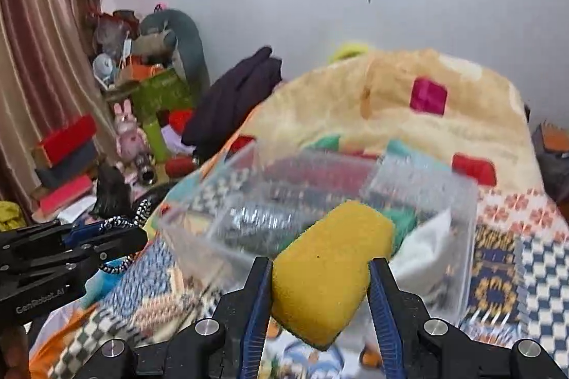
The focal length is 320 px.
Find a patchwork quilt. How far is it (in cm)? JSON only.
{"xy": [563, 276], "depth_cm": 25.1}
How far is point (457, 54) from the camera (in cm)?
132.2
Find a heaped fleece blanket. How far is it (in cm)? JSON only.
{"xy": [429, 106], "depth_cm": 68.4}
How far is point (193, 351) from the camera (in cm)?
6.5
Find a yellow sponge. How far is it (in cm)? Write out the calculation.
Location: (332, 267)
Edge pixels: (289, 245), (366, 291)
Size in the image = √((366 - 289)² + (291 - 245)²) = 90 px
True size ≈ 3.4 cm
Depth = focal length × true size / size in the image = 320 × 3.4 / 90 = 12.1 cm
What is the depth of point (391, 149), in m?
0.538
